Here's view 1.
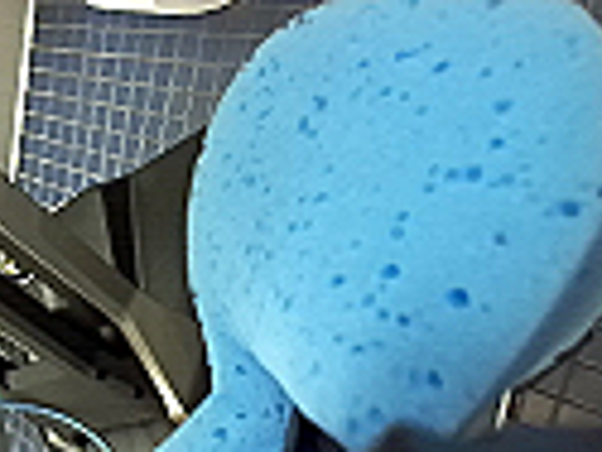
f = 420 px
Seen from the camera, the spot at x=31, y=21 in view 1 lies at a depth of 91.8 cm.
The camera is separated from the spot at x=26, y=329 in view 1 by 26.4 cm.
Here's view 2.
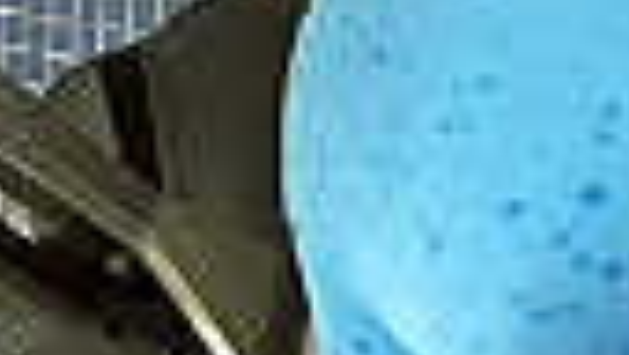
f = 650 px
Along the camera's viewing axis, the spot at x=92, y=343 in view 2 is 29.6 cm out.
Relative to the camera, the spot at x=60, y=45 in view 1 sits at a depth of 88.3 cm.
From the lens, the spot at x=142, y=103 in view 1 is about 80.3 cm away.
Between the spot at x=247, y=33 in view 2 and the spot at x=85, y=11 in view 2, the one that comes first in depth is the spot at x=247, y=33 in view 2.
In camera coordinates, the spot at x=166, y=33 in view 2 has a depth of 58.4 cm.
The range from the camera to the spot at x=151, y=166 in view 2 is 55.6 cm.
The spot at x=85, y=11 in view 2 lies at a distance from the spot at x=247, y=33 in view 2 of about 46.0 cm.
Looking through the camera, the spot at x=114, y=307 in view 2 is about 29.7 cm away.
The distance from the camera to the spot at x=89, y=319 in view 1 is 30.8 cm.
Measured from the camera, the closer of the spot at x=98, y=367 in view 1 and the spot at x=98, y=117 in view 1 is the spot at x=98, y=367 in view 1.
